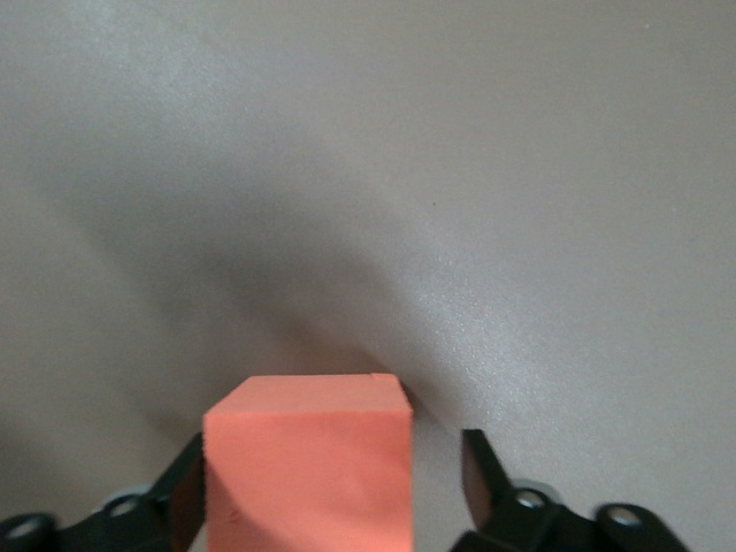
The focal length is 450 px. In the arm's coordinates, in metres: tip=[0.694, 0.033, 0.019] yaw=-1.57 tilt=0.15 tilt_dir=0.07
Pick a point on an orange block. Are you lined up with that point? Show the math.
Orange block: at (307, 453)
Going straight down, the gripper lands at: (341, 439)
Offset right in the picture ≈ -0.008 m
Offset up in the picture ≈ 0.007 m (as if seen from straight overhead; perspective puts the point's pixel below the landing spot)
Picture right, in the arm's axes = (cos(yaw), sin(yaw)) = (cos(-1.57), sin(-1.57)) = (0.001, -1.000)
Picture up, in the arm's axes = (-sin(yaw), cos(yaw)) = (1.000, 0.001)
Move = offset right × picture right + offset up × picture up = -0.008 × (0.001, -1.000) + 0.007 × (1.000, 0.001) = (0.007, 0.008) m
Goal = tip + move = (0.694, 0.033) + (0.007, 0.008) = (0.701, 0.041) m
Distance to move = √(0.007² + 0.008²) = 0.011 m
Lined up (within 0.02 m)? 0.011 < 0.02, so yes
